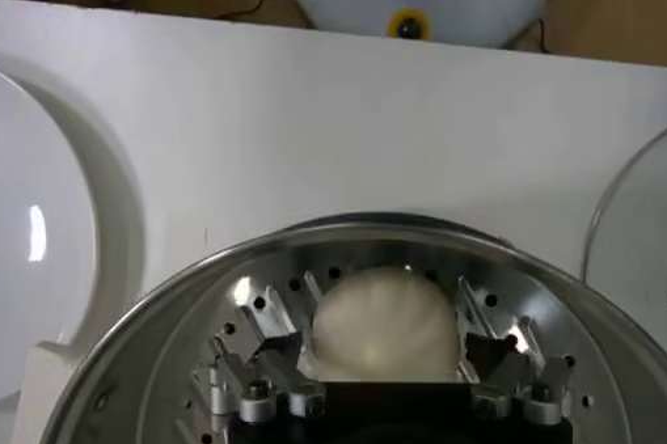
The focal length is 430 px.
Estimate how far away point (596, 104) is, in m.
0.364
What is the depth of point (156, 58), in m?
0.376
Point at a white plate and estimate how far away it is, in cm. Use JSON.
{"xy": [17, 219], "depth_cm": 38.9}
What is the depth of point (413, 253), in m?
0.231
